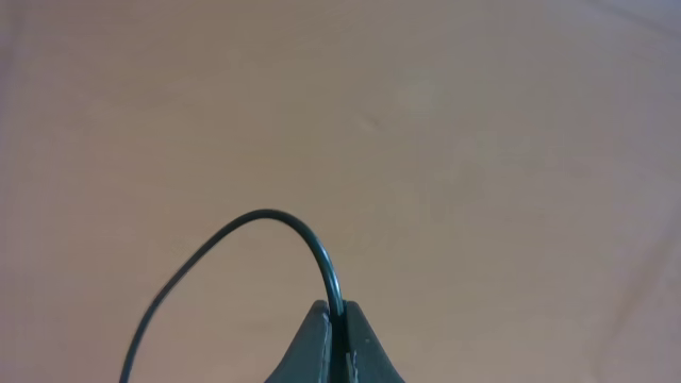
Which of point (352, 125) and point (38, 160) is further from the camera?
point (38, 160)

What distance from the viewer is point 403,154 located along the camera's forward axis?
29.0cm

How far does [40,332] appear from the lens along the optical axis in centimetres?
34.2

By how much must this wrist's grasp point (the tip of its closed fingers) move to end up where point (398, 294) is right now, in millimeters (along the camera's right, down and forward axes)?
(54, 56, 208)

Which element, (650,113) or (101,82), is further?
(101,82)

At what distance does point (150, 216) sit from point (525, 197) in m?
0.33

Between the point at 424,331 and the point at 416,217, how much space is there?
4.01 inches

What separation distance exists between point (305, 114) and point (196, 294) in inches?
7.79

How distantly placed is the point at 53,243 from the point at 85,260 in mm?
36

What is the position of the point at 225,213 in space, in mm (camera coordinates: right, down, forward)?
(-102, 21, 313)

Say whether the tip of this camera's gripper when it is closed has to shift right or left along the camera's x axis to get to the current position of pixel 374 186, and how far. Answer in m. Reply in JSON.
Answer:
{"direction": "right", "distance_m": 0.032}

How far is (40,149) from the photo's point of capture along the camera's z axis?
1.066ft

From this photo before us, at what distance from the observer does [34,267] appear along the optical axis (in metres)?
0.34

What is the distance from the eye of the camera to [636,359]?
0.28m

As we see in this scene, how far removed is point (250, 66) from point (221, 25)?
0.144ft

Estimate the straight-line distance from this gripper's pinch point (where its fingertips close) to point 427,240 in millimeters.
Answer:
214

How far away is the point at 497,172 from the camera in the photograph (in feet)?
0.93

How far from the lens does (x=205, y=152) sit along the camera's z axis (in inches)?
12.21

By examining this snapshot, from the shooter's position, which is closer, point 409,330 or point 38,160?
point 409,330

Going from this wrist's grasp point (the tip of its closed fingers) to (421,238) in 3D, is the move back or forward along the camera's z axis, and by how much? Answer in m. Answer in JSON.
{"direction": "forward", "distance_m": 0.200}

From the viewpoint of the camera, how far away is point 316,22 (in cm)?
28.9

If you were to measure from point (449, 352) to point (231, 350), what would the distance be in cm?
20.2

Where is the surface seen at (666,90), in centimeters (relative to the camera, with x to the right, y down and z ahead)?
(25.6, -7.7, 26.6)

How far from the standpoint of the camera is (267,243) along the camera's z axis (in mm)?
314

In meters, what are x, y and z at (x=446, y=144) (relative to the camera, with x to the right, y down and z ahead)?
(0.090, -0.038, 0.285)
